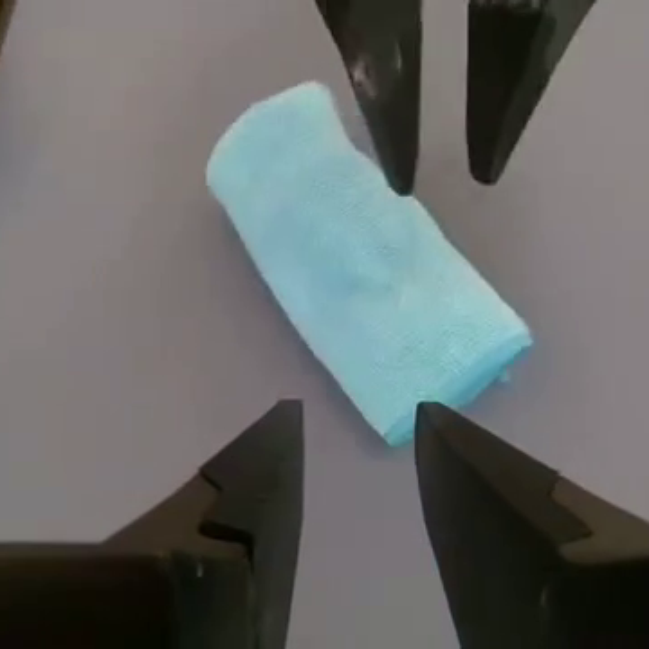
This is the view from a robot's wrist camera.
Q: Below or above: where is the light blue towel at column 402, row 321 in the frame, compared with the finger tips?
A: above
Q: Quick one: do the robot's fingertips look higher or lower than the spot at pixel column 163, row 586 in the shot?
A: higher
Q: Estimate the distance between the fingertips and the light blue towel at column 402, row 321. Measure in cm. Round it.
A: 13
